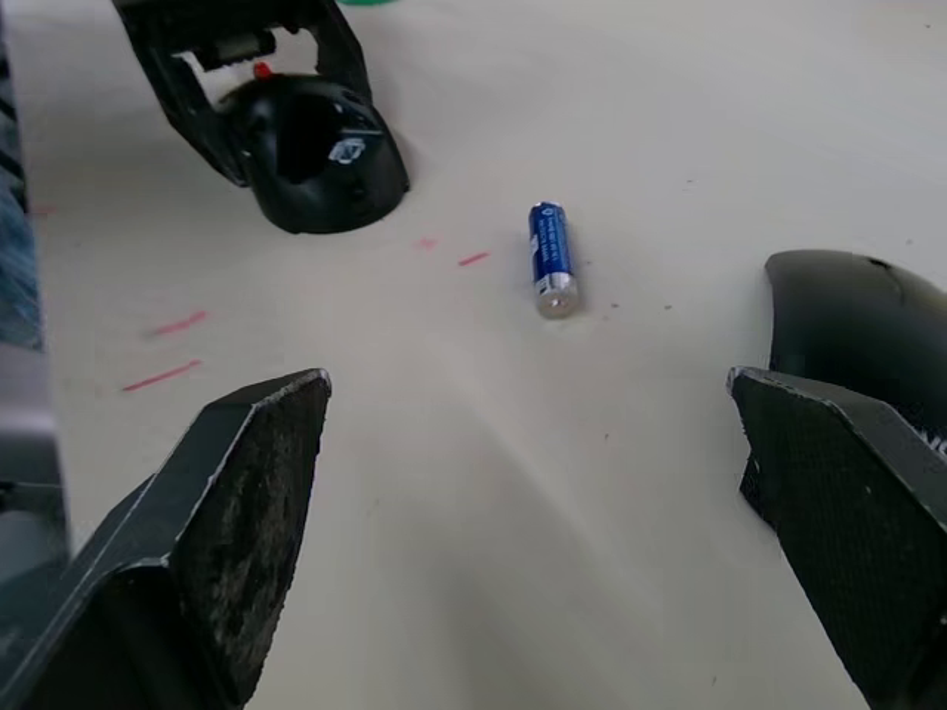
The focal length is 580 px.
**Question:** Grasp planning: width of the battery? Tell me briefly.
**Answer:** The span of the battery from edge to edge is 0.012 m.

